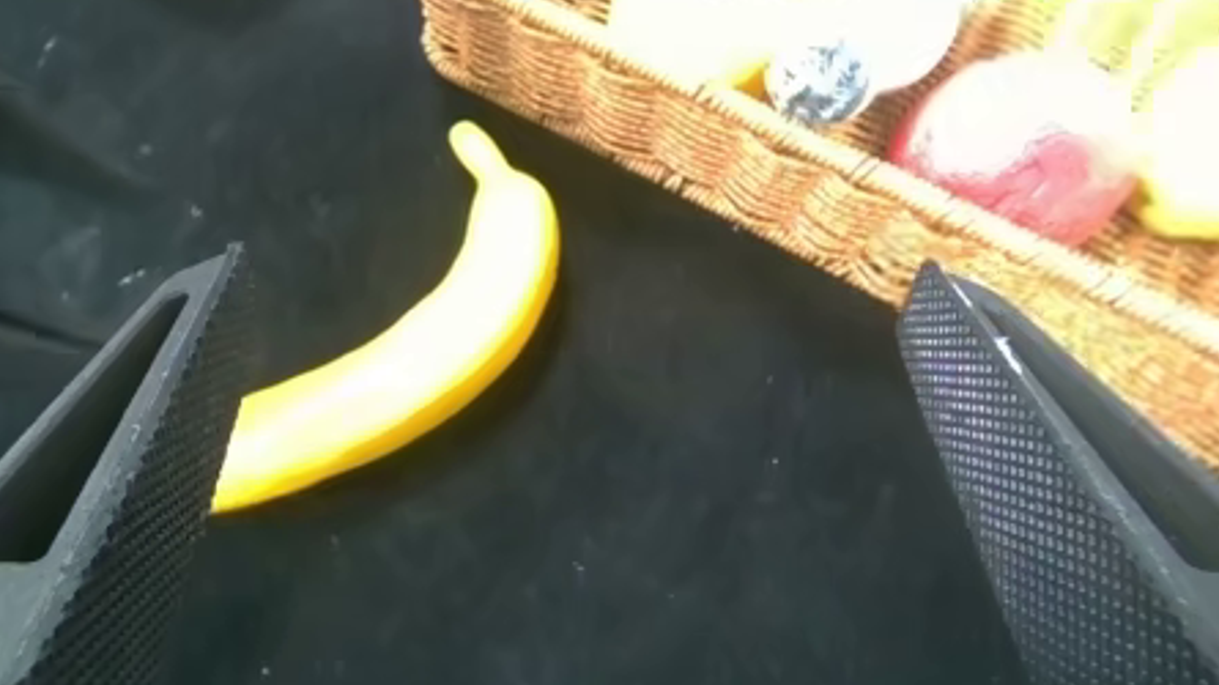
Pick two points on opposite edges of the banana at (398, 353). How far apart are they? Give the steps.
True size ≈ 13.9 cm
Endpoints: (290, 494), (533, 180)
Apparent size = √((533 − 290)² + (494 − 180)²) = 397 px
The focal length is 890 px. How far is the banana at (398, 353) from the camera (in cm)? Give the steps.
Depth = focal length × true size / apparent size = 890 × 13.9 / 397 = 31.2 cm
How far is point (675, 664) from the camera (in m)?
0.279
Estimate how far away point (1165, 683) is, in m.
0.075
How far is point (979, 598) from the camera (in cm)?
28.0
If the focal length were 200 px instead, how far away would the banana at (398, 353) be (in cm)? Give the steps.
Depth = focal length × true size / apparent size = 200 × 13.9 / 397 = 7.0 cm
